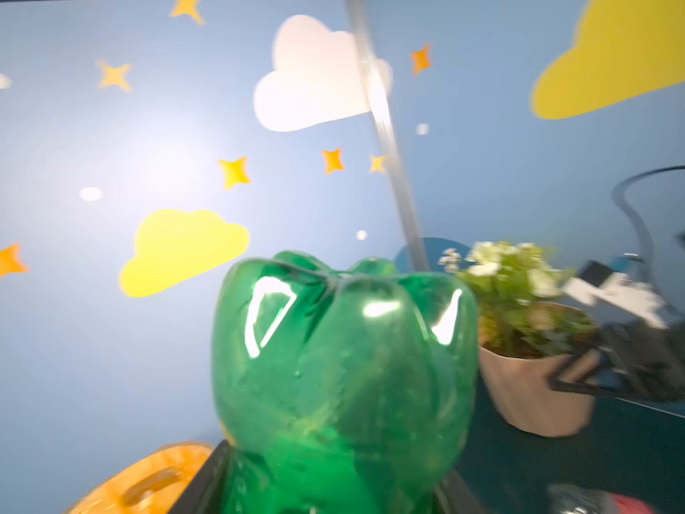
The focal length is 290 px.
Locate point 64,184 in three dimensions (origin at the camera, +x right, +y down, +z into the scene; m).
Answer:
(-0.414, -0.102, 0.397)

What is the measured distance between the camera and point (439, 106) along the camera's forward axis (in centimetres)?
66.5

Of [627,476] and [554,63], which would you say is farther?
[554,63]

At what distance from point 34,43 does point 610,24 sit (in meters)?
0.866

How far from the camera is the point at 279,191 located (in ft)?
2.058

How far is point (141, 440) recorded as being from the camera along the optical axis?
48.2 cm

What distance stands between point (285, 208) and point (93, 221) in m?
0.345

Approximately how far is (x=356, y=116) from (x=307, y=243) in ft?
1.012

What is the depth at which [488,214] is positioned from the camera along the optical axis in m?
0.716

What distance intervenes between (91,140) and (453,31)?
26.46 inches

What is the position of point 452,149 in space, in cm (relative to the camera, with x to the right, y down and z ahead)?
(24.3, -22.2, 68.7)

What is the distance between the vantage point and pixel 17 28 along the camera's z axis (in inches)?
14.41

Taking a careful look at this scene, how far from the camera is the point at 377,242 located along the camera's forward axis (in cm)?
79.9

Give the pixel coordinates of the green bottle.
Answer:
(343, 378)

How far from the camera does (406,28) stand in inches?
25.06

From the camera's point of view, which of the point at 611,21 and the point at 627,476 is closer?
the point at 627,476

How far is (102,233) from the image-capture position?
0.433 m

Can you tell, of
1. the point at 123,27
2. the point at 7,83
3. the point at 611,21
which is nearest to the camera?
the point at 7,83
